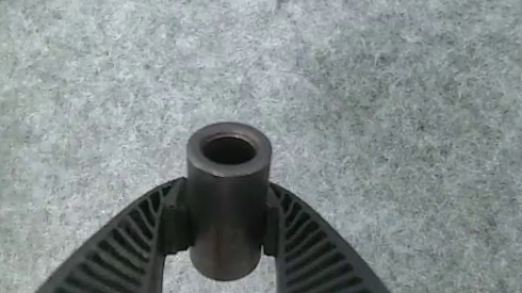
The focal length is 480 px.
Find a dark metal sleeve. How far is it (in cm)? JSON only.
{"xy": [228, 198], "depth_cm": 11.1}
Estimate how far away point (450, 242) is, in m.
0.189
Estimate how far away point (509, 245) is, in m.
0.184
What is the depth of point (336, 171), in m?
0.202
